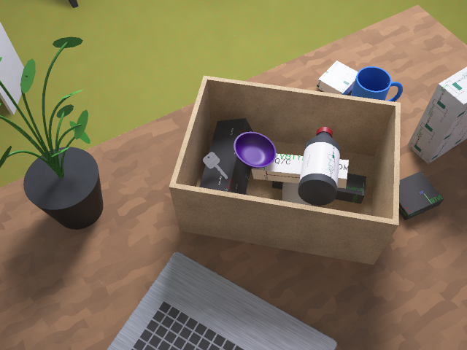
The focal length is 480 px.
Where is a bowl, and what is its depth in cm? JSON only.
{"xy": [255, 149], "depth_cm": 92.7}
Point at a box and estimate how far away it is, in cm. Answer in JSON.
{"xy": [417, 195], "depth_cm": 96.2}
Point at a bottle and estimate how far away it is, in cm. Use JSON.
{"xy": [319, 169], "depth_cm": 79.9}
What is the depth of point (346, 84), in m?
1.12
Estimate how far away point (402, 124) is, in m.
1.09
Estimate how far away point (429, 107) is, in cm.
94.3
